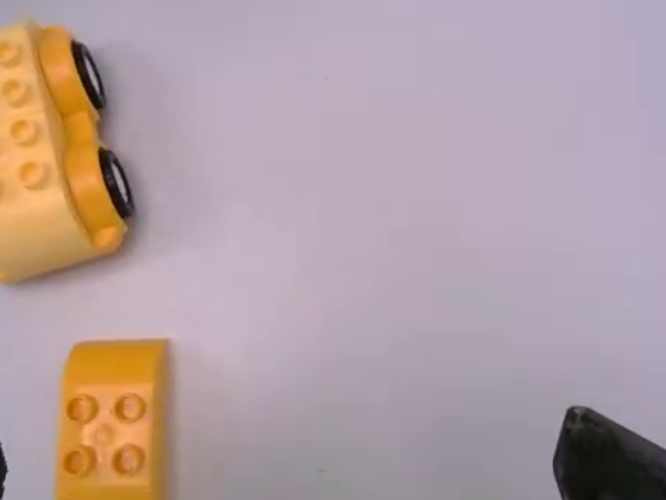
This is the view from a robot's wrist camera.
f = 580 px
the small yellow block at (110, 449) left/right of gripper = left
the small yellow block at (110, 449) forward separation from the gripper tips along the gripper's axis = 0.063 m
